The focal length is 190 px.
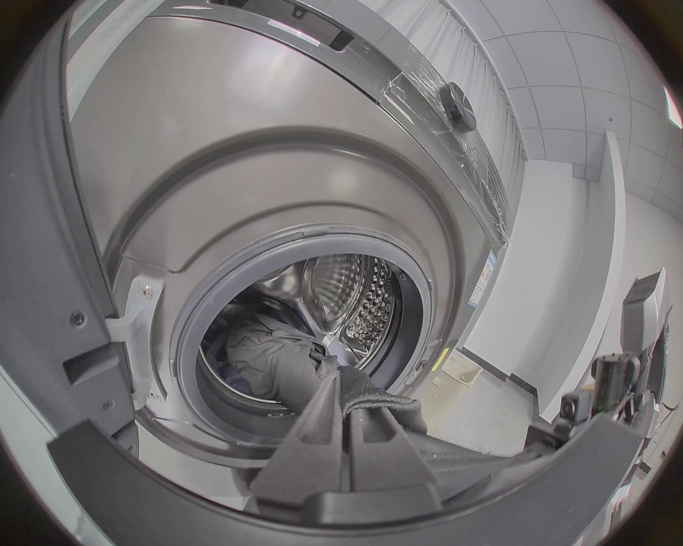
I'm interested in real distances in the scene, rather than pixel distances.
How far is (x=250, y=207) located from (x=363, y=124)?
104 millimetres

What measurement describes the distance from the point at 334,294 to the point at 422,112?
1.544 ft

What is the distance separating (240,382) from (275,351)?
0.087m

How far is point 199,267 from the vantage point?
108 mm

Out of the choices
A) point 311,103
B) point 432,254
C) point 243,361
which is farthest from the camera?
point 243,361

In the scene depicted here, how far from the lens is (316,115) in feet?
0.335

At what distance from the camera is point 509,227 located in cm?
29.2

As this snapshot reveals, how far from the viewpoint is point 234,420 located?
17.8 cm

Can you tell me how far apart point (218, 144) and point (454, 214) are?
0.239 meters

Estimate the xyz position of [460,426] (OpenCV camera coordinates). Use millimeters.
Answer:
(656, 846, 723)

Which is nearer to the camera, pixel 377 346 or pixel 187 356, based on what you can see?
pixel 187 356

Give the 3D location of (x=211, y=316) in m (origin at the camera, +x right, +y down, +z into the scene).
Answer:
(-0.094, 0.032, 0.117)

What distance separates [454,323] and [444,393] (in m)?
0.469

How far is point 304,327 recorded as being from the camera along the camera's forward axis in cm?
49.5

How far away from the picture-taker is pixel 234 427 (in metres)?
0.166

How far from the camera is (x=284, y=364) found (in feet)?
0.975

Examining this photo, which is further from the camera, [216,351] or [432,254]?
[216,351]

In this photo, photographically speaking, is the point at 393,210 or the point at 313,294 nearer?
the point at 393,210

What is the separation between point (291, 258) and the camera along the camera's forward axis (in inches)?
5.20

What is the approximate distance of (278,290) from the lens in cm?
42.6

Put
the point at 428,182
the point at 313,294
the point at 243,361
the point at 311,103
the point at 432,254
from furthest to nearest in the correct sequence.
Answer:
the point at 313,294, the point at 243,361, the point at 432,254, the point at 428,182, the point at 311,103

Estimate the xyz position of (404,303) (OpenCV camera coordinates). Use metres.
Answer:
(0.095, 0.047, 0.272)

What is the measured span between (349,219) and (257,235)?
0.239 ft
